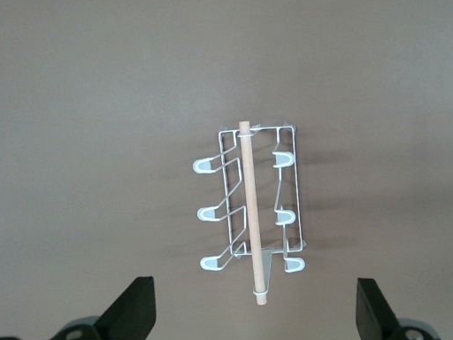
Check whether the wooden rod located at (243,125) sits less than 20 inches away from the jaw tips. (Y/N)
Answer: Y
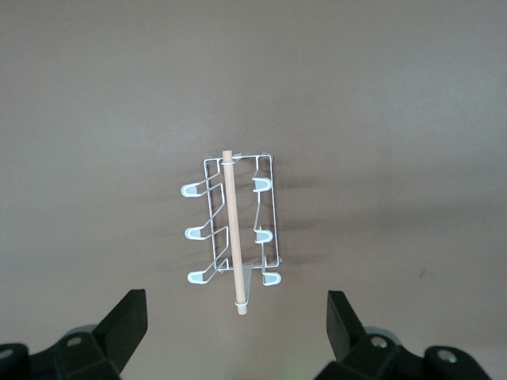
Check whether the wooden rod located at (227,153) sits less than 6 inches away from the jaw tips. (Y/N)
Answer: N
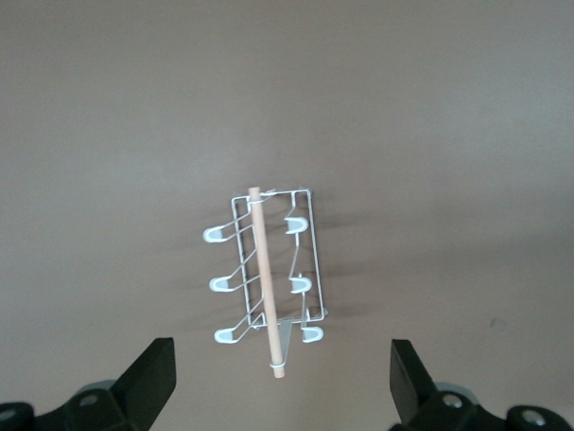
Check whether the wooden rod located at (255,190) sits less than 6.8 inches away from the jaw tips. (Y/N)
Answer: N
